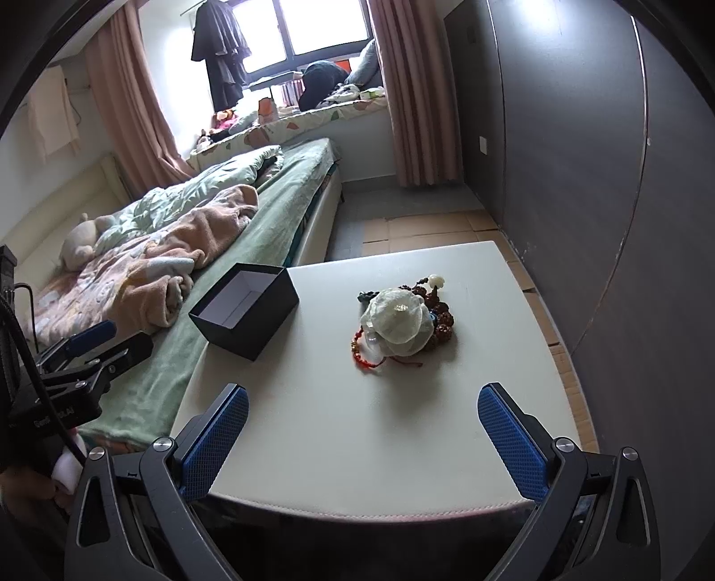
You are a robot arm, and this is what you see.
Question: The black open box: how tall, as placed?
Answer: 6.2 centimetres

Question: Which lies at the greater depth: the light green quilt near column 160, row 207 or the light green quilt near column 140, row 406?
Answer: the light green quilt near column 160, row 207

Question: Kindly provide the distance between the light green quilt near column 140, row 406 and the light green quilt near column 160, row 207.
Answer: 104.1 centimetres

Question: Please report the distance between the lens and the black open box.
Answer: 39.1 centimetres

